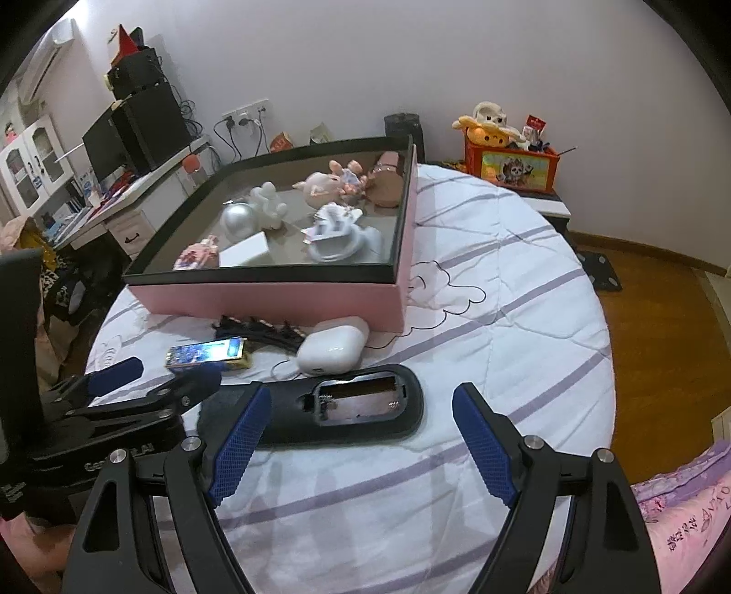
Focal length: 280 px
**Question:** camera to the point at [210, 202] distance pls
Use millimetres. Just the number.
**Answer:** 339

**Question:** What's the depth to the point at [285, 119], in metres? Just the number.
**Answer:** 0.957

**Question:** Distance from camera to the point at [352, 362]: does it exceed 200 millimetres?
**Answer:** nope

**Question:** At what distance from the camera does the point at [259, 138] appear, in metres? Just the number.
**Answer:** 1.027

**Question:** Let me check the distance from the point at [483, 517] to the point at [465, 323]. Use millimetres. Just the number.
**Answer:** 124

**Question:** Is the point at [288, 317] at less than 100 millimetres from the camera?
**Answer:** nope

